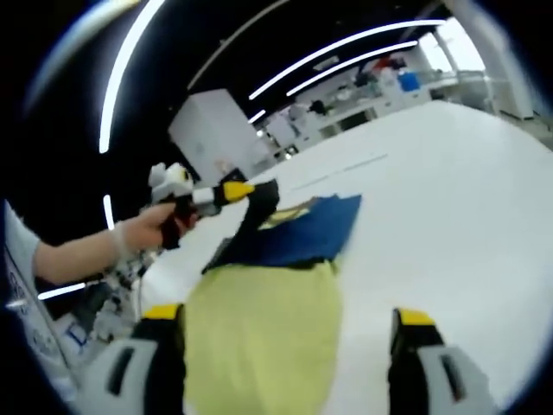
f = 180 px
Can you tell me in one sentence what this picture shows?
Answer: A wide-angle view from a gripper shows a person's hand holding another gripper device over some folded cloth on a white table, in a room with bright strip lights on a dark ceiling.
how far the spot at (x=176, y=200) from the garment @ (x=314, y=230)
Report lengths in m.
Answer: 0.2
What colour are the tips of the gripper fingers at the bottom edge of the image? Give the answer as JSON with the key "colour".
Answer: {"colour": "yellow"}
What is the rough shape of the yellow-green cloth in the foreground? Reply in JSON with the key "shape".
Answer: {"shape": "rectangular"}
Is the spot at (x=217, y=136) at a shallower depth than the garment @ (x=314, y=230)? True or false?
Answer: false
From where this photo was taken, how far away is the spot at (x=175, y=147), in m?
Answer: 3.0
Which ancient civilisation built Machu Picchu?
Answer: Machu Picchu was built by the Inca in the fifteenth century.
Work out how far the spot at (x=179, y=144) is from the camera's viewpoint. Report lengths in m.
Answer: 2.9
